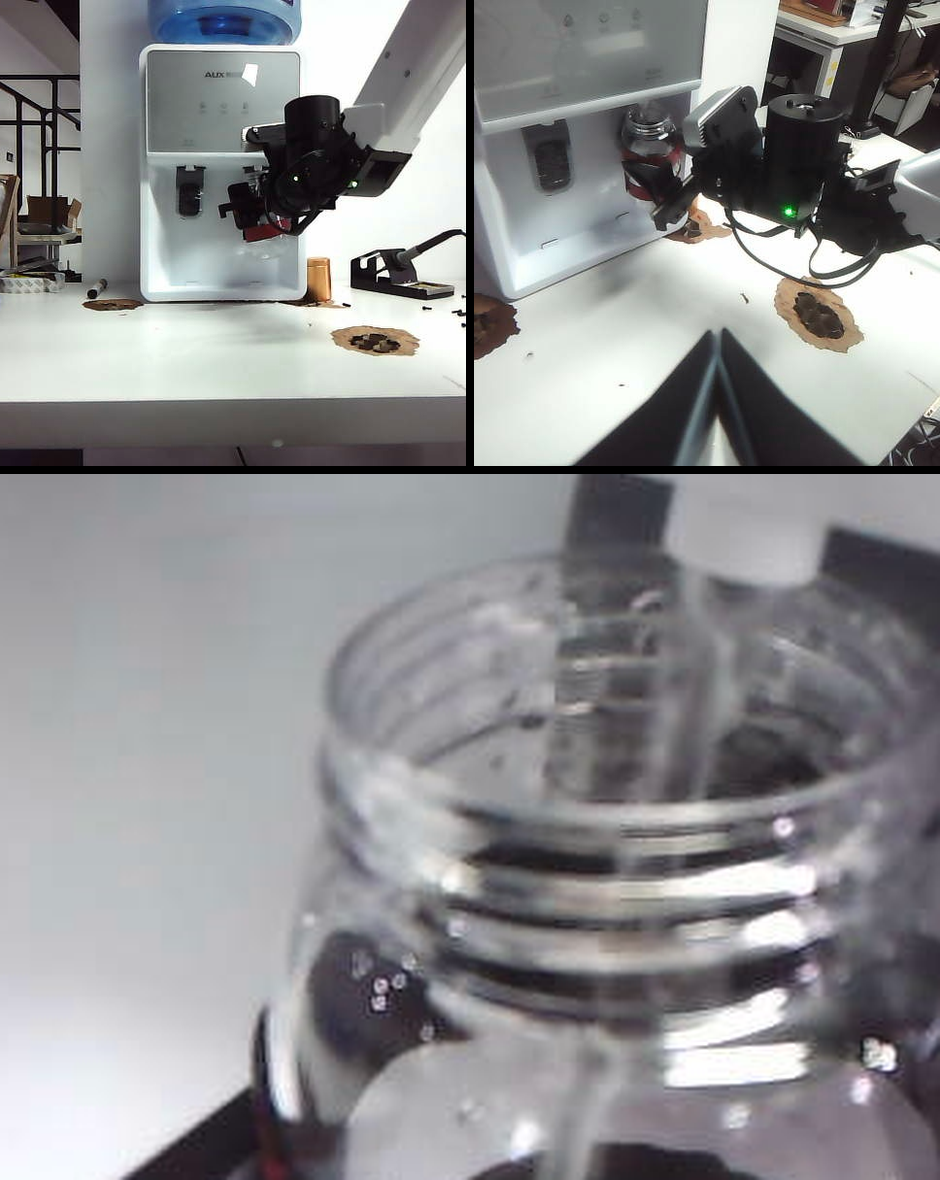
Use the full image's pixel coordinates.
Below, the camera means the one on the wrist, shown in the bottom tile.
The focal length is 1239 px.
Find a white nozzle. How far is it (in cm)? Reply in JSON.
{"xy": [744, 535], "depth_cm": 8.3}
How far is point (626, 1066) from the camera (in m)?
0.081
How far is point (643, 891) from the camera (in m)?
0.084
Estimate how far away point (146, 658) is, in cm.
13.7
